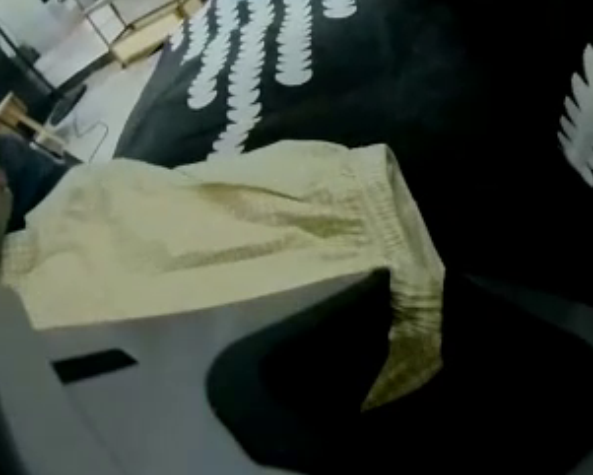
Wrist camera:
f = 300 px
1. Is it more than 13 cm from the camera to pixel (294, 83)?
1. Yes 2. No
1. Yes
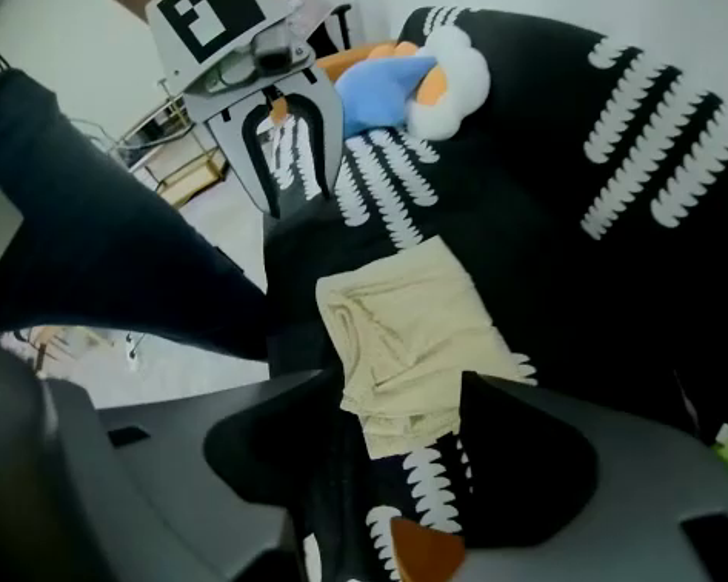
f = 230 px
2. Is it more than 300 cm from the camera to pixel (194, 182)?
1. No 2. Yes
1. No
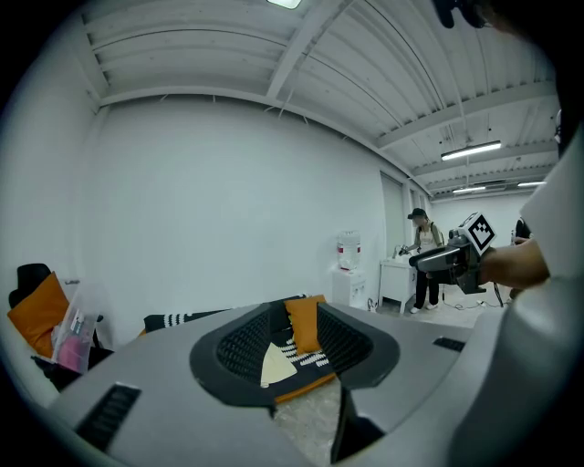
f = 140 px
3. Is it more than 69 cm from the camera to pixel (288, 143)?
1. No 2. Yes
2. Yes
